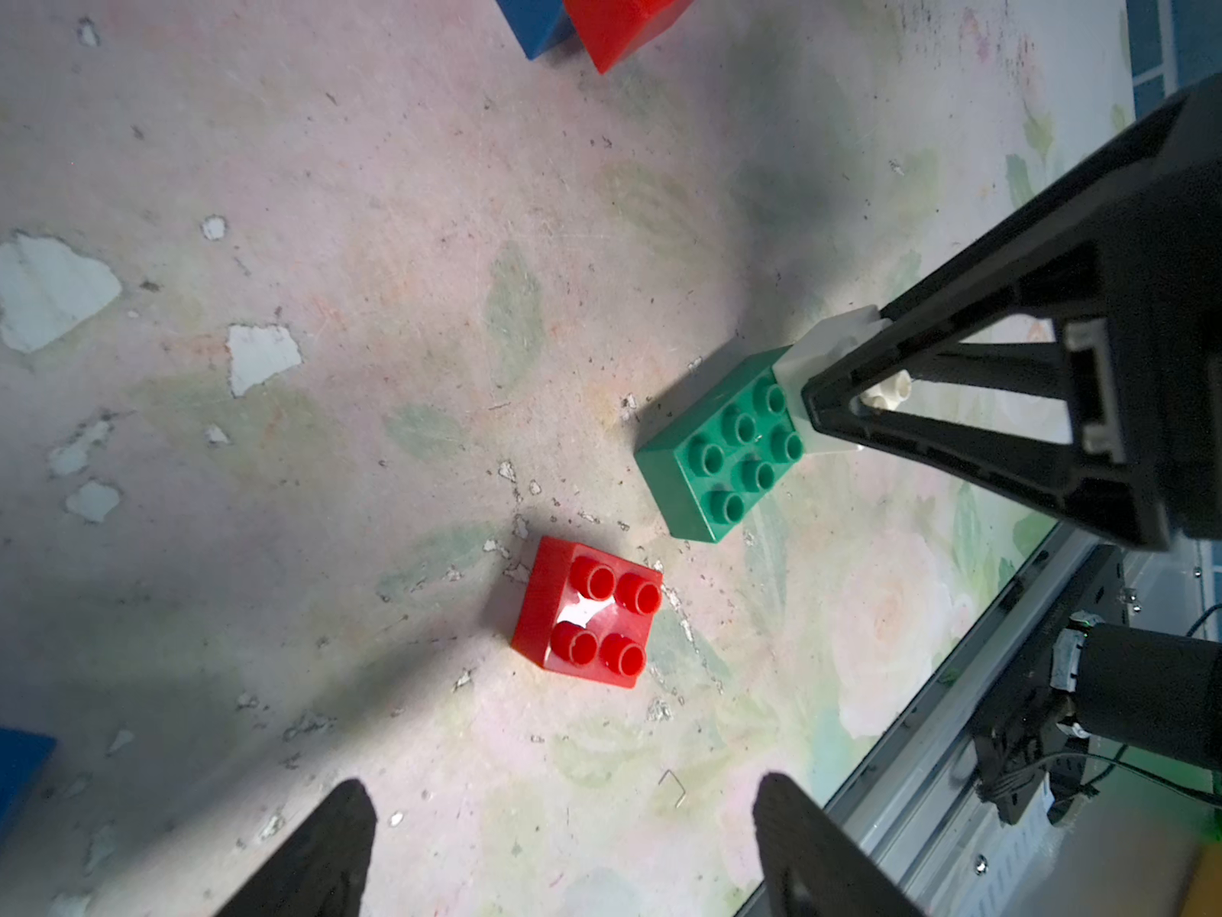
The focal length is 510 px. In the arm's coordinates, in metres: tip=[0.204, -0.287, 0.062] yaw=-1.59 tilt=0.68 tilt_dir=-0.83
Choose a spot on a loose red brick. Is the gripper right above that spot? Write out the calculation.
Loose red brick: at (587, 610)
Going straight down, the gripper lands at: (471, 689)
Offset right in the image ≈ 0.024 m
Offset up in the image ≈ 0.020 m
Image right, in the arm's axes = (cos(yaw), sin(yaw)) = (cos(-1.59), sin(-1.59)) = (-0.019, -1.000)
Image up, in the arm's axes = (-sin(yaw), cos(yaw)) = (1.000, -0.019)
Move = offset right × image right + offset up × image up = 0.024 × (-0.019, -1.000) + 0.020 × (1.000, -0.019) = (0.020, -0.024) m
Goal = tip + move = (0.204, -0.287) + (0.020, -0.024) = (0.224, -0.311) m
Length of the move = √(0.020² + (-0.024)²) = 0.031 m
Lined up (within 0.02 m)? 0.031 ≥ 0.02, so no
